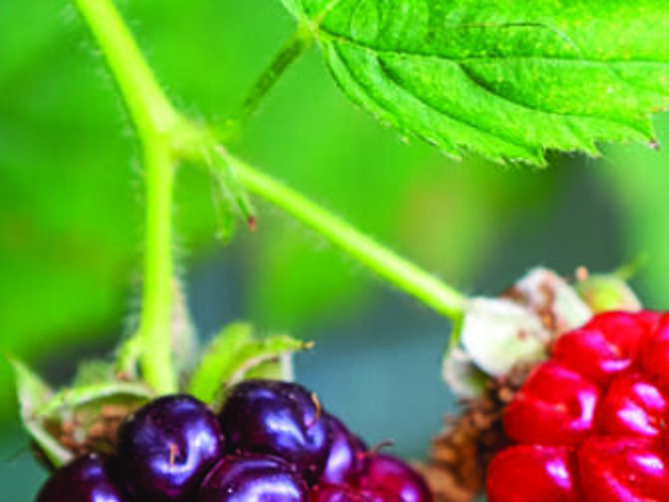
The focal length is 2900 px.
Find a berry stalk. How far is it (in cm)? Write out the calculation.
Location: (349, 238)
Edges: (222, 156), (464, 311)
Size in the image = √((464 - 222)² + (311 - 156)²) = 287 px
Real size ≈ 1.1 cm
Distance from the camera = focal length × real size / size in the image = 2900 × 1.1 / 287 = 11.1 cm
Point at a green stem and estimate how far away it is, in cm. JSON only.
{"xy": [118, 58], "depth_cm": 11.2}
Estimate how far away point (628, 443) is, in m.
0.109
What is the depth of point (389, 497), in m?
0.110
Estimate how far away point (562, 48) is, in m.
0.111
